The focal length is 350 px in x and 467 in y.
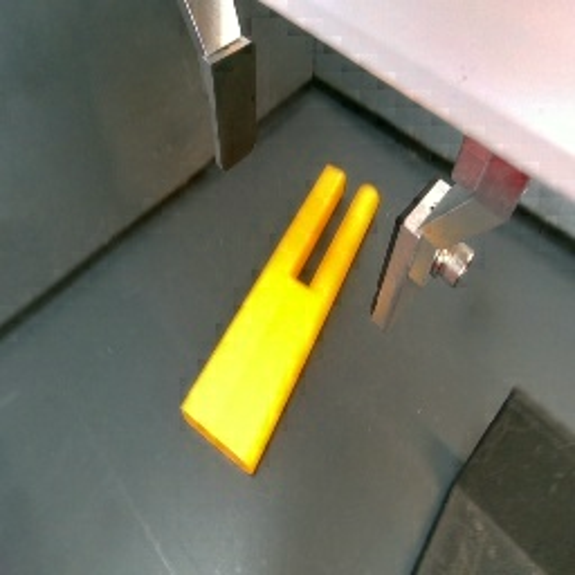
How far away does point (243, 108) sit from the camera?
167 millimetres

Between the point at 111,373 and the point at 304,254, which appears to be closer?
the point at 111,373

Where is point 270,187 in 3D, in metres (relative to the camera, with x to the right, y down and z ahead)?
(-0.007, -0.054, 0.248)

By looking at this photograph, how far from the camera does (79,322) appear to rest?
0.20 meters

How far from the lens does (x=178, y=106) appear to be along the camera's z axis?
0.769ft

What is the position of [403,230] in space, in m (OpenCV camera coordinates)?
(0.037, -0.014, 0.108)

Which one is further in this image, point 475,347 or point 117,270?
point 117,270

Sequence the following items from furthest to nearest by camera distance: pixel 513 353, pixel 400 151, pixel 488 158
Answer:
pixel 400 151
pixel 513 353
pixel 488 158

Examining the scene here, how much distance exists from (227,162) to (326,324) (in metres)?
0.08

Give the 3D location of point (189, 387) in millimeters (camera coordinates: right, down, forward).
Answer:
(-47, 38, 181)

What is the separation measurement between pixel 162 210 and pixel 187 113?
2.05 inches

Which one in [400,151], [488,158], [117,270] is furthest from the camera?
[400,151]

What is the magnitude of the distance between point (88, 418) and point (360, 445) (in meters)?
0.13

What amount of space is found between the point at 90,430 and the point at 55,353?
43 millimetres

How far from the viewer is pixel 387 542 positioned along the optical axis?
0.490ft

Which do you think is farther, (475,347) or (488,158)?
(475,347)

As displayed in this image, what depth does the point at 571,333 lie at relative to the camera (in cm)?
19.6

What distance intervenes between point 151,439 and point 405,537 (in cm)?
12.0

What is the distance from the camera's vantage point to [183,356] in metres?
0.19

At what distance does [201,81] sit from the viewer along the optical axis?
9.54 inches

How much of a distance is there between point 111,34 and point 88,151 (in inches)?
2.19

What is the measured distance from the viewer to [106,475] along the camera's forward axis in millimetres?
161

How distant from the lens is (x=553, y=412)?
17.6cm
